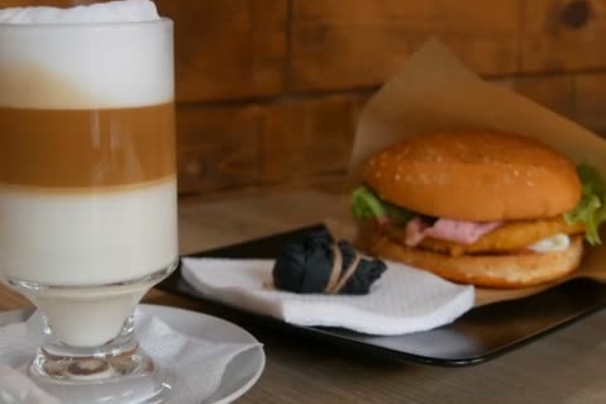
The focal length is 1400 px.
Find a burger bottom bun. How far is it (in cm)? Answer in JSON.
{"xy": [485, 264], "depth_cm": 73.0}
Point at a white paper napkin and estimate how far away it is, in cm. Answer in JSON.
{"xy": [348, 312], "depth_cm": 60.4}
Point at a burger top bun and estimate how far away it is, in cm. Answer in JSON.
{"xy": [476, 176], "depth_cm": 74.2}
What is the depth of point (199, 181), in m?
0.95
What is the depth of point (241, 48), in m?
0.96
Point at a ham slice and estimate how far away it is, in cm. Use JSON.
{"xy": [448, 231], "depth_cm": 74.2}
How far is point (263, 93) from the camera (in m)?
0.98
